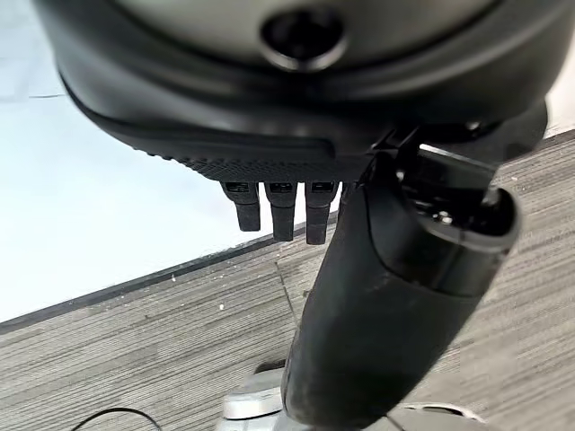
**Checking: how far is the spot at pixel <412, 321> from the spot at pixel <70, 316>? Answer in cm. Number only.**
71.3

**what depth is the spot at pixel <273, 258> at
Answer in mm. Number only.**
572

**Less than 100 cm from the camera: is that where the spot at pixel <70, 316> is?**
Yes.

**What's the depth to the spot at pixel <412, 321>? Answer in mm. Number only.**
64

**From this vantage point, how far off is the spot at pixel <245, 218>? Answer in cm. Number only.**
15.3

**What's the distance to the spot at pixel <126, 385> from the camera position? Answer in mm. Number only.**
533

